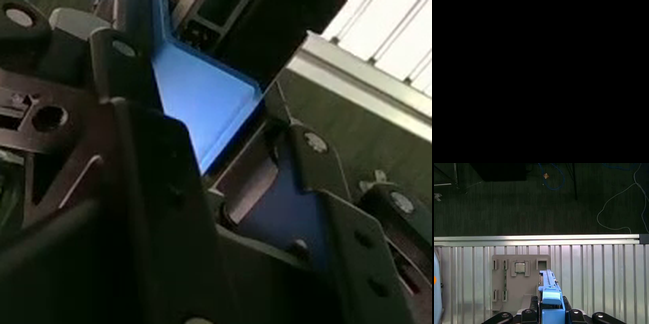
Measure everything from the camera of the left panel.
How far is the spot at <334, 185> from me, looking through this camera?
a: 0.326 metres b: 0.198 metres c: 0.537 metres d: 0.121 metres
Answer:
d
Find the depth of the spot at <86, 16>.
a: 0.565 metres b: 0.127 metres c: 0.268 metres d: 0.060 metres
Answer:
b
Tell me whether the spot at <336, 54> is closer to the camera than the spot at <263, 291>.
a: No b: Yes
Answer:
a
